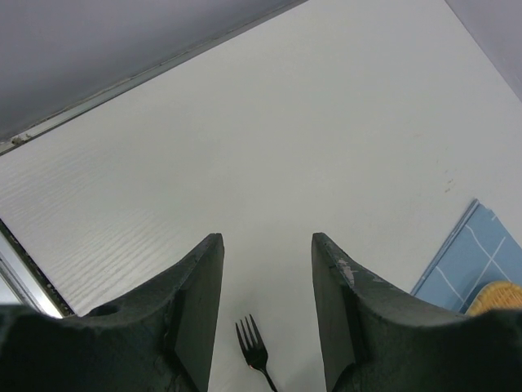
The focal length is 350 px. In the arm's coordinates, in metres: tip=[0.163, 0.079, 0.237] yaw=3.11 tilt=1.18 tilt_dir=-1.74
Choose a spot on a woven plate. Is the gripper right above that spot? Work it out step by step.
Woven plate: pixel (502, 294)
Where the gripper would land: (197, 273)
Offset right in the image: about 0.391 m
Offset up in the image: about -0.023 m
Image right, in the arm's axes = (cos(yaw), sin(yaw)) = (cos(3.11), sin(3.11)) = (-1.000, 0.032)
Image up, in the arm's axes = (-sin(yaw), cos(yaw)) = (-0.032, -1.000)
Move = offset right * image right + offset up * image up = 0.391 * (-1.000, 0.032) + (-0.023) * (-0.032, -1.000) = (-0.390, 0.036) m
Target = tip + move = (0.163, 0.079) + (-0.390, 0.036) = (-0.227, 0.115) m
Distance to move = sqrt((-0.390)^2 + 0.036^2) = 0.392 m
Lined up (within 0.02 m)? 0.392 >= 0.02, so no
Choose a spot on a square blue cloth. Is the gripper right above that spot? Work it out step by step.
Square blue cloth: pixel (480, 257)
Where the gripper would land: (197, 273)
Offset right in the image: about 0.382 m
Offset up in the image: about 0.026 m
Image right, in the arm's axes = (cos(yaw), sin(yaw)) = (cos(3.11), sin(3.11)) = (-1.000, 0.032)
Image up, in the arm's axes = (-sin(yaw), cos(yaw)) = (-0.032, -1.000)
Move = offset right * image right + offset up * image up = 0.382 * (-1.000, 0.032) + 0.026 * (-0.032, -1.000) = (-0.383, -0.014) m
Target = tip + move = (0.163, 0.079) + (-0.383, -0.014) = (-0.220, 0.065) m
Distance to move = sqrt((-0.383)^2 + (-0.014)^2) = 0.383 m
Lined up (within 0.02 m)? 0.383 >= 0.02, so no
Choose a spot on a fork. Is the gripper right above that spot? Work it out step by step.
Fork: pixel (252, 346)
Where the gripper would land: (197, 273)
Offset right in the image: about 0.058 m
Offset up in the image: about -0.072 m
Image right, in the arm's axes = (cos(yaw), sin(yaw)) = (cos(3.11), sin(3.11)) = (-1.000, 0.032)
Image up, in the arm's axes = (-sin(yaw), cos(yaw)) = (-0.032, -1.000)
Move = offset right * image right + offset up * image up = 0.058 * (-1.000, 0.032) + (-0.072) * (-0.032, -1.000) = (-0.056, 0.074) m
Target = tip + move = (0.163, 0.079) + (-0.056, 0.074) = (0.107, 0.153) m
Distance to move = sqrt((-0.056)^2 + 0.074^2) = 0.093 m
Lined up (within 0.02 m)? 0.093 >= 0.02, so no
